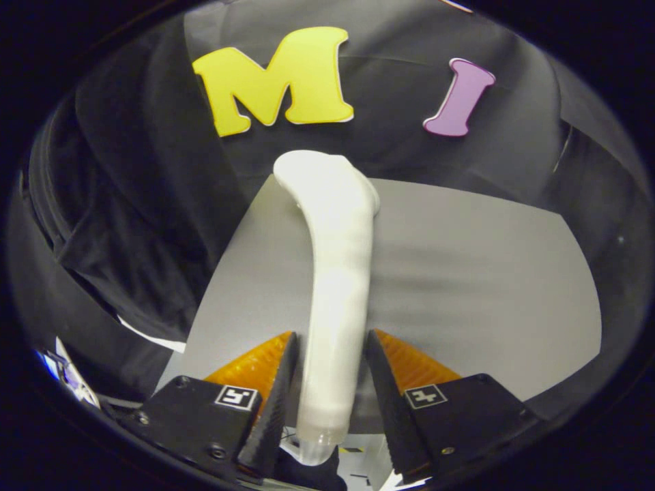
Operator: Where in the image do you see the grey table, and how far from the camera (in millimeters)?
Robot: (x=472, y=272), 140 mm
